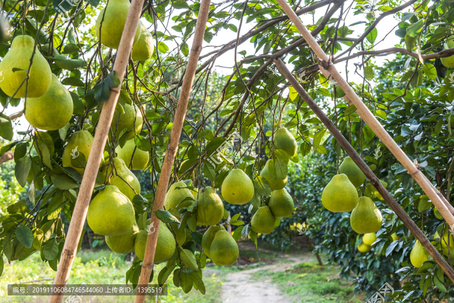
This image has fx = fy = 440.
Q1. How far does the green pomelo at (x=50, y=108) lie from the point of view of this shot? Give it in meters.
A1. Measured from the camera, the green pomelo at (x=50, y=108) is 1.293 m away.

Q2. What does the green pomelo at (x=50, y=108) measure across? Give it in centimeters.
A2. For the green pomelo at (x=50, y=108), the width is 14.8 cm.

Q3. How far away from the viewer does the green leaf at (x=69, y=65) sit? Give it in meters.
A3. The depth of the green leaf at (x=69, y=65) is 1.407 m.

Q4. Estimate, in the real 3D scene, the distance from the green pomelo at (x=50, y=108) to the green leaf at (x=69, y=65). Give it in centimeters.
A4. Straight-line distance, the green pomelo at (x=50, y=108) to the green leaf at (x=69, y=65): 18.6 cm.

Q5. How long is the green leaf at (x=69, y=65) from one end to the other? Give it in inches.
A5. Tip to tip, the green leaf at (x=69, y=65) measures about 4.8 in.

